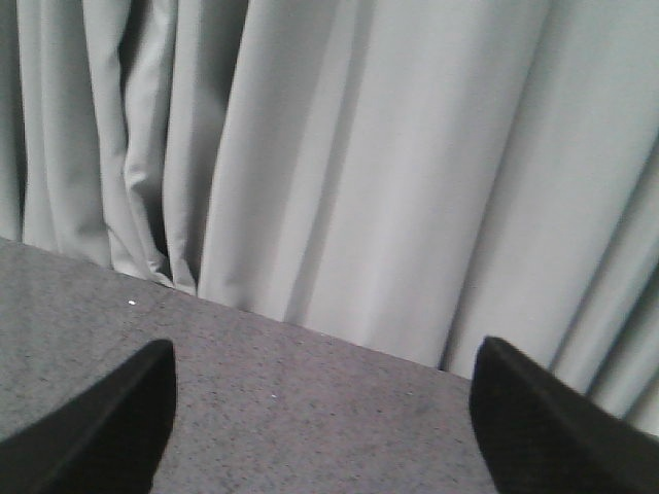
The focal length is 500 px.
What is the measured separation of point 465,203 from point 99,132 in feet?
1.24

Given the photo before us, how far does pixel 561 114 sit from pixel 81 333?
1.632 feet

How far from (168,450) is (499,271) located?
0.35m

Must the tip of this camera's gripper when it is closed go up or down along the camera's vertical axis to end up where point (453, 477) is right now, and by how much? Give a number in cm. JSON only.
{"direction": "down", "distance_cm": 18.0}

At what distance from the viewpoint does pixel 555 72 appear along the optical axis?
44.3 cm

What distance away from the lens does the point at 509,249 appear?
20.27 inches

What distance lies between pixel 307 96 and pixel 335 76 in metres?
0.03

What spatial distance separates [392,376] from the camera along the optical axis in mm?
546

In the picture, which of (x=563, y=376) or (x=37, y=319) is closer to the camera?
(x=37, y=319)

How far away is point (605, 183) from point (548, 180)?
0.05 meters

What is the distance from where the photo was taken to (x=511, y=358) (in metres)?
0.10

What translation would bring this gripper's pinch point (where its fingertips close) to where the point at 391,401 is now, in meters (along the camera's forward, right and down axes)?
(0.393, 0.058, 0.136)

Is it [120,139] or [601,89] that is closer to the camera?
[601,89]

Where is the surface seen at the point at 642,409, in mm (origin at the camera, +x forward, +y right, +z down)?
(561, 341, 191)

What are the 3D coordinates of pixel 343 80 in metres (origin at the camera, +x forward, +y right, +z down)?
(0.480, 0.010, -0.148)

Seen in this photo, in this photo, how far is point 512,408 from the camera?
96 millimetres

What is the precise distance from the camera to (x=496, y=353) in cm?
10.4

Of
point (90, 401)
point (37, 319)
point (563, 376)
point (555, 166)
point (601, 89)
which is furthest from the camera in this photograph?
point (563, 376)

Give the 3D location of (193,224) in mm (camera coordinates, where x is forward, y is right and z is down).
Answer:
(555, -154, -12)

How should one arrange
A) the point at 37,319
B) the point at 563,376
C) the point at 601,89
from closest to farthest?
the point at 601,89, the point at 37,319, the point at 563,376

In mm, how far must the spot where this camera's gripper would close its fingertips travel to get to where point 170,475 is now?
334

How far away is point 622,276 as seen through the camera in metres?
0.49

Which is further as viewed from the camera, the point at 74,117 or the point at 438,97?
the point at 74,117

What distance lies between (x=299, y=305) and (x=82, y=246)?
10.36 inches

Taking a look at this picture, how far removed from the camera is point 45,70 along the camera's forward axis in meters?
0.50

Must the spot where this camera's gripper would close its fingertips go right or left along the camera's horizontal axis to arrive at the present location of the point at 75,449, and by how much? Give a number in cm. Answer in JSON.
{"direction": "left", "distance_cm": 3.7}

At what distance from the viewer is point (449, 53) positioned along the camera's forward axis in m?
0.43
